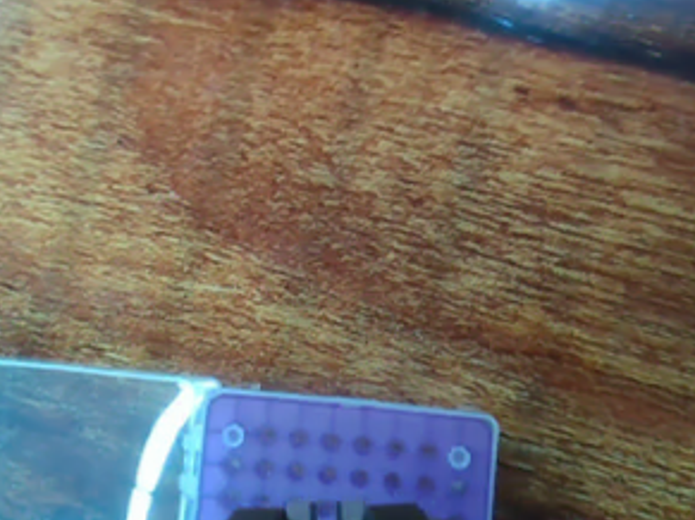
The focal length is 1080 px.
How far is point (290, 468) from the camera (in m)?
0.296
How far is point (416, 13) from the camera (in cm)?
35.3
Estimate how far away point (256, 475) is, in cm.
29.6
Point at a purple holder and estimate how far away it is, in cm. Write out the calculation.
Pixel: (297, 447)
Edges: (205, 458), (493, 473)
Size in pixels = √((493 - 205)² + (473 - 458)²) = 288 px
Physical size ≈ 7.9 cm
Distance = focal length · physical size / size in pixels = 1080 · 7.9 / 288 = 29.6 cm
